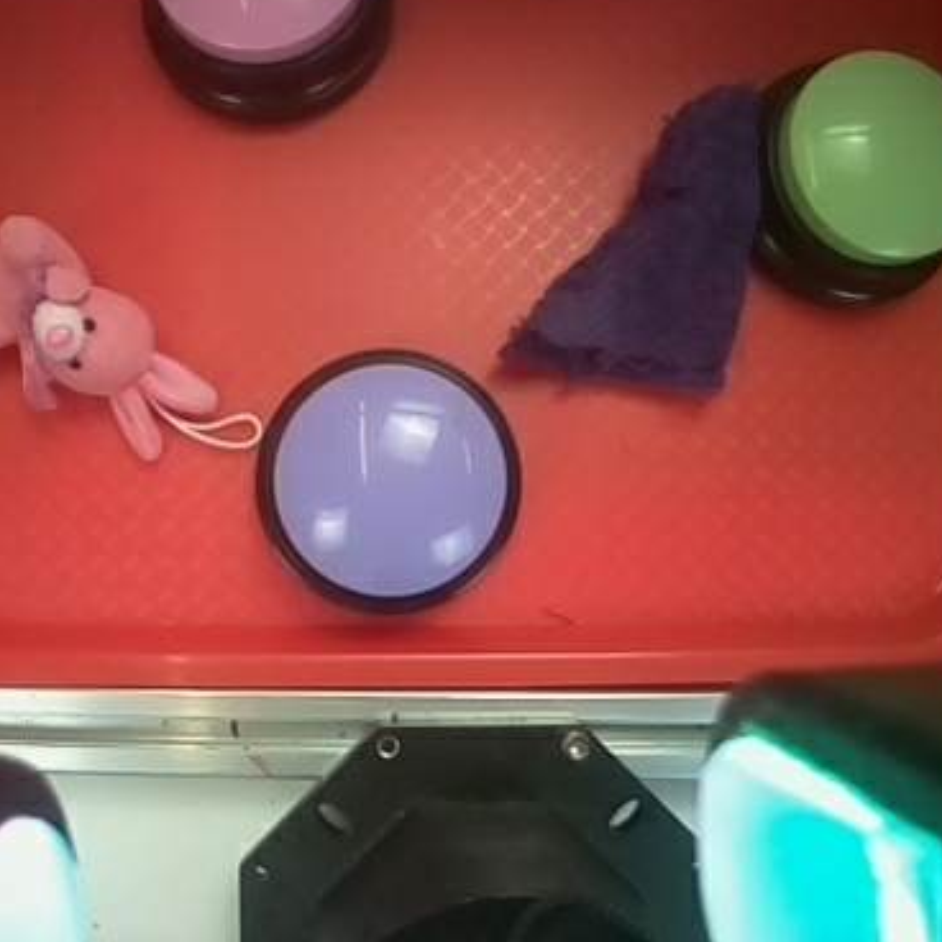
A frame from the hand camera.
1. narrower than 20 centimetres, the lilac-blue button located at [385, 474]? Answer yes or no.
Yes.
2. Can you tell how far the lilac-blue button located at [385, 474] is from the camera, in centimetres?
About 25.5 centimetres.
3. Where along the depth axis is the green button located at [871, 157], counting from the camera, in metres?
About 0.267 metres.
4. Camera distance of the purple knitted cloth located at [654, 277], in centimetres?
About 27.4 centimetres.
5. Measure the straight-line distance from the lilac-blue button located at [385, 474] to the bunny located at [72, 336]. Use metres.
About 0.103 metres.
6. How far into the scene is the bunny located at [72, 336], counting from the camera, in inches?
About 9.9 inches.
